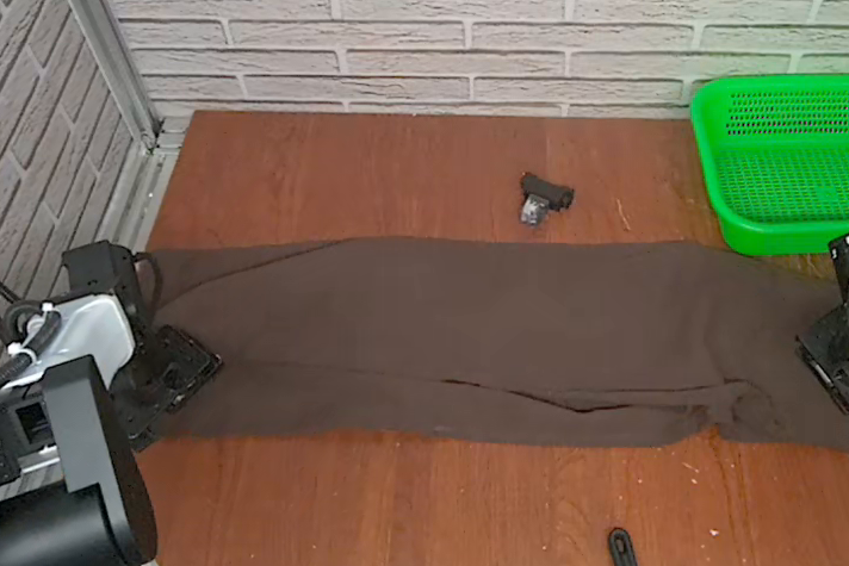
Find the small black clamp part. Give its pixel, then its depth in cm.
(538, 197), 113.8 cm
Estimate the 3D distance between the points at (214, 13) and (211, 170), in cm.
21.2
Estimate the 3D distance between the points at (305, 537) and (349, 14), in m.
0.652
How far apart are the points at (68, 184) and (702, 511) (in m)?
0.849
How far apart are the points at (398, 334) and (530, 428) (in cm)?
19.0
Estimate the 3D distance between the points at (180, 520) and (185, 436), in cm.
8.8
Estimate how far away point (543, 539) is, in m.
0.873
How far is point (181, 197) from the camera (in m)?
1.164
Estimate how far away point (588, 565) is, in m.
0.858
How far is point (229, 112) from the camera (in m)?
1.258
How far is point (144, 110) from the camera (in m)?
1.229
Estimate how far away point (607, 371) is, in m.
0.949
